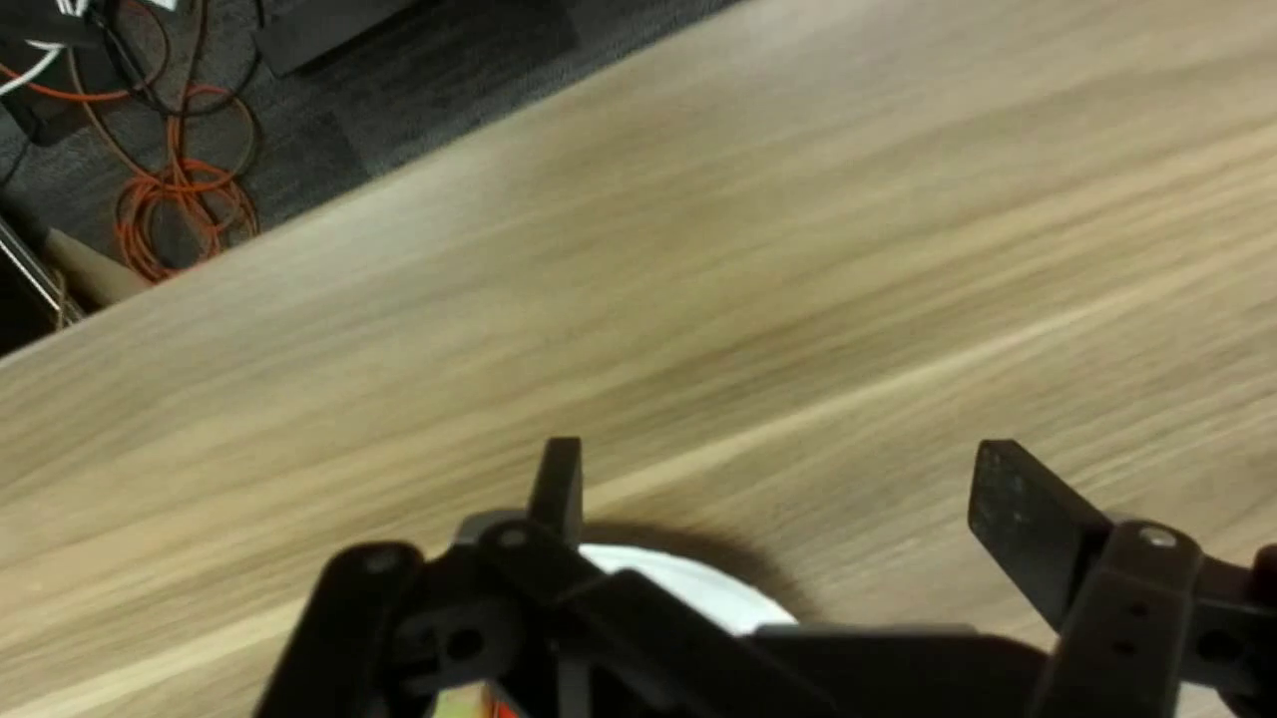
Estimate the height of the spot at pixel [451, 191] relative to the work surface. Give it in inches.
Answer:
Relative to the work surface, the height of the spot at pixel [451, 191] is 0.0 inches.
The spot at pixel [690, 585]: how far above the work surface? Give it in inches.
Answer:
Relative to the work surface, the height of the spot at pixel [690, 585] is 0.8 inches.
